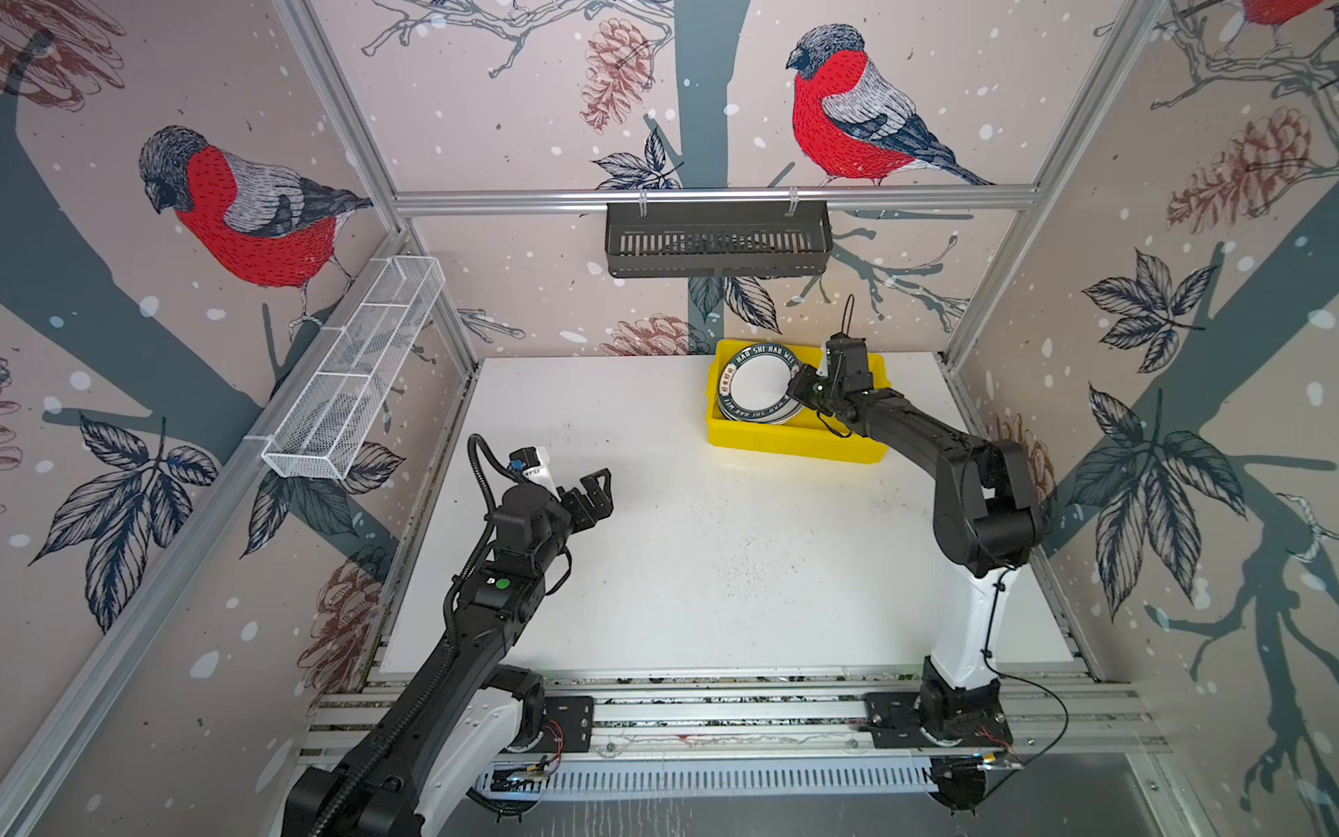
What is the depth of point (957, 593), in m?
0.600
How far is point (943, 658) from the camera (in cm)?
65.5
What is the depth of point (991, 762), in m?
0.702
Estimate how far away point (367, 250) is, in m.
0.942
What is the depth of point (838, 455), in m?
1.075
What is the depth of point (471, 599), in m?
0.573
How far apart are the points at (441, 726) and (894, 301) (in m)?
1.142
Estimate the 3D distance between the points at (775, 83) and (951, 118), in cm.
31.7
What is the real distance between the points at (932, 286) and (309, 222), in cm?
119.3
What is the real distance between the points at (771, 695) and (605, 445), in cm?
56.2
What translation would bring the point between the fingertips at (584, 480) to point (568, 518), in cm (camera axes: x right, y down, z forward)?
-0.2, 3.7, -11.2
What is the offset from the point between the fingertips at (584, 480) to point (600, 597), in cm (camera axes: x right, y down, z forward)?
1.7, 21.1, 5.0
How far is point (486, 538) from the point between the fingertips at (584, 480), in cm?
22.9
